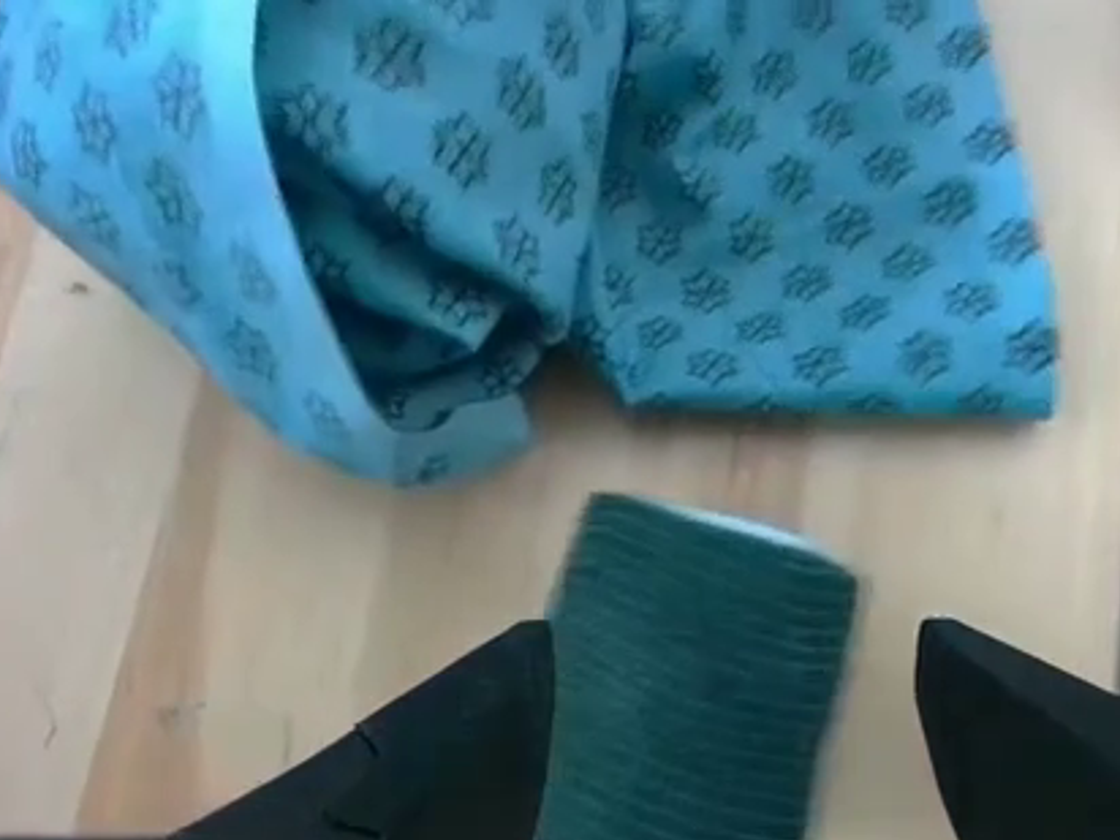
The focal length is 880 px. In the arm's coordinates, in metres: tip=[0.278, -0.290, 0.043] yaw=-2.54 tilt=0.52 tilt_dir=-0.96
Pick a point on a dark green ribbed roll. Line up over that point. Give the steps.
Dark green ribbed roll: at (694, 691)
Spot straight below the gripper: (721, 651)
Offset right in the image ≈ -0.005 m
Offset up in the image ≈ -0.007 m
Image right, in the arm's axes = (cos(yaw), sin(yaw)) = (cos(-2.54), sin(-2.54)) = (-0.824, -0.566)
Image up, in the arm's axes = (-sin(yaw), cos(yaw)) = (0.566, -0.824)
Move = offset right * image right + offset up * image up = -0.005 * (-0.824, -0.566) + (-0.007) * (0.566, -0.824) = (0.000, 0.009) m
New position = tip + move = (0.278, -0.290) + (0.000, 0.009) = (0.278, -0.281) m
Length of the move = sqrt(0.000^2 + 0.009^2) = 0.009 m
Already lined up (within 0.02 m)? 0.009 < 0.02, so yes
